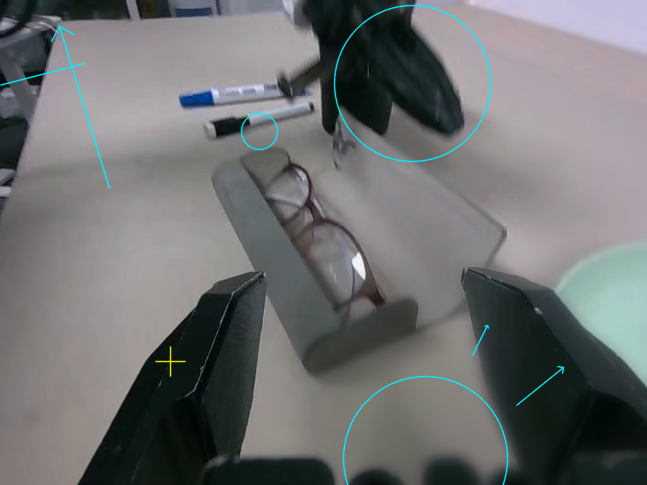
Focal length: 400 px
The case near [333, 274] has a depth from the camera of 19.9 cm.
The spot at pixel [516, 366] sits 7.7 cm from the camera.
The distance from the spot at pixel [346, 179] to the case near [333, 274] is 10.6 cm.
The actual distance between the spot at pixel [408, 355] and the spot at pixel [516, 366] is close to 11.2 cm.
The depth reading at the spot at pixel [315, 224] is 23.2 cm.
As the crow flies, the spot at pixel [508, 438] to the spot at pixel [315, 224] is 16.5 cm.
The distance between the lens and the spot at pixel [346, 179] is 28.6 cm.
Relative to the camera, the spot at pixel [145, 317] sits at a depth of 19.7 cm.
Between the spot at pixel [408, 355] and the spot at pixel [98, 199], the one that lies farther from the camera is the spot at pixel [98, 199].
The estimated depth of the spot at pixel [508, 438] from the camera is 7.9 cm.
